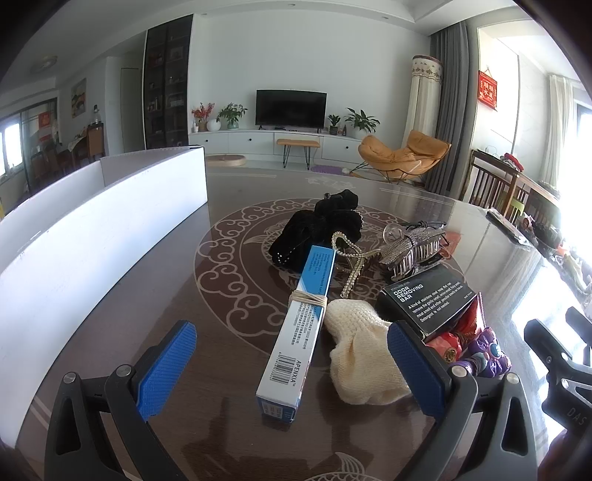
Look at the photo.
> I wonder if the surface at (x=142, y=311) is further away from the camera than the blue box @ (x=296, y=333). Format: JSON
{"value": true}
